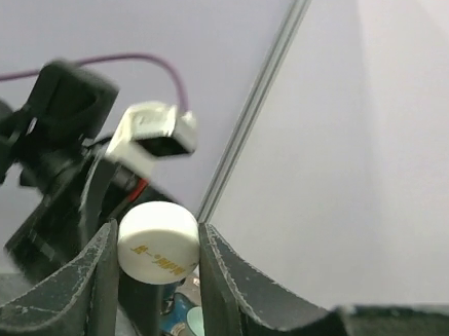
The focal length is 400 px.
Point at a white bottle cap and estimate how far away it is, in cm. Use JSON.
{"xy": [159, 234], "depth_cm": 12.9}
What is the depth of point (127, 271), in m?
0.139
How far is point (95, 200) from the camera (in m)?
0.281
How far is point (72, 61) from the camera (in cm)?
74.7
